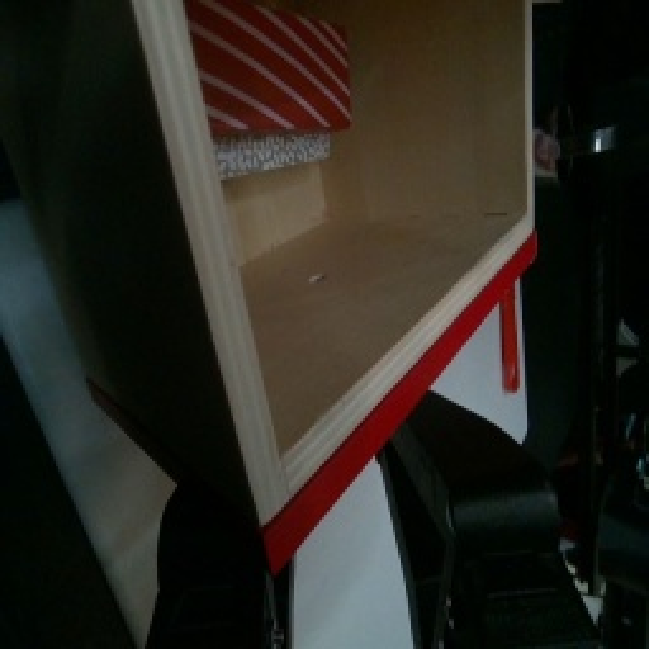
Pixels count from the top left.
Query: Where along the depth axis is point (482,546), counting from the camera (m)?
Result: 0.071
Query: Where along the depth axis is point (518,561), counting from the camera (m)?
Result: 0.071
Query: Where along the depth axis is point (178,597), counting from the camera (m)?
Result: 0.069
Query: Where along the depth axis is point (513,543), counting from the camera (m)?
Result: 0.071
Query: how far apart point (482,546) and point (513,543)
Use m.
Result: 0.006
